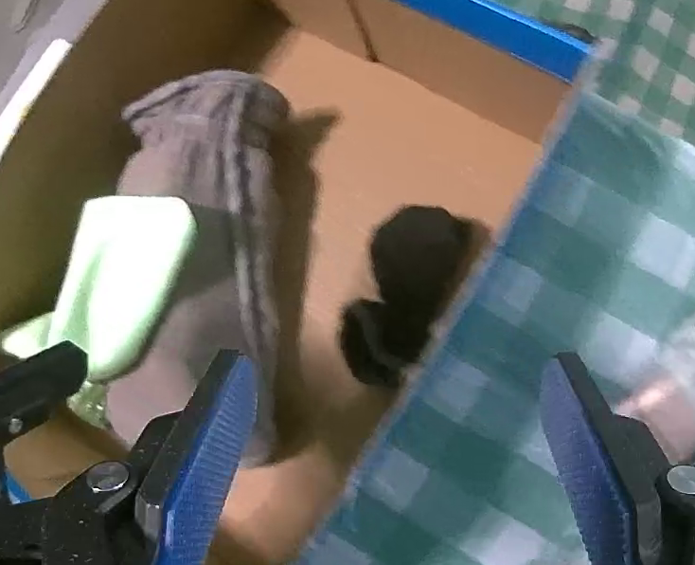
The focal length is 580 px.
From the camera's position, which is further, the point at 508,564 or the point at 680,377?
the point at 508,564

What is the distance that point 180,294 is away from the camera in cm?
28.0

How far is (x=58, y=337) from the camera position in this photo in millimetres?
275

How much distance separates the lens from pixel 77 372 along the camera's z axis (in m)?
0.167

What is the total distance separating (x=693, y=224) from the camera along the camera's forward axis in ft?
0.903

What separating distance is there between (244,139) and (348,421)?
0.513 feet

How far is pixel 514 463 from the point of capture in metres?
0.282

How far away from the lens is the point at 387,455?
0.979ft

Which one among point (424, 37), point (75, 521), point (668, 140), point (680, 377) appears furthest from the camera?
point (668, 140)

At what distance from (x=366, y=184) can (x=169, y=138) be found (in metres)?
0.111

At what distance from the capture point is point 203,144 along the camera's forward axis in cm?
28.4

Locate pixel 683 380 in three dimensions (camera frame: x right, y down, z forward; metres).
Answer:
(0.152, 0.049, 0.234)

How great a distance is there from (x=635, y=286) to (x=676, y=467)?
22.8 cm

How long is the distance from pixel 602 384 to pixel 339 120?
20.8 cm

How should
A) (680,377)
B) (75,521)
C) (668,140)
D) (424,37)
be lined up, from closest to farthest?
(75,521), (680,377), (424,37), (668,140)

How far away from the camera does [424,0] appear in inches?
8.88

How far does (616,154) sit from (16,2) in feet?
5.827

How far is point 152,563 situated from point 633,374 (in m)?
0.267

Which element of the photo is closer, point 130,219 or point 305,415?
point 130,219

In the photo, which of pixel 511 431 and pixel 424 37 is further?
pixel 511 431

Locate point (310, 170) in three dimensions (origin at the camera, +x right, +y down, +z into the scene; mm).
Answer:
(-22, -64, 332)

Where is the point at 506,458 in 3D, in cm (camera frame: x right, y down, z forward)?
(7.9, 9.2, 28.4)

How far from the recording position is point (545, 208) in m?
0.298
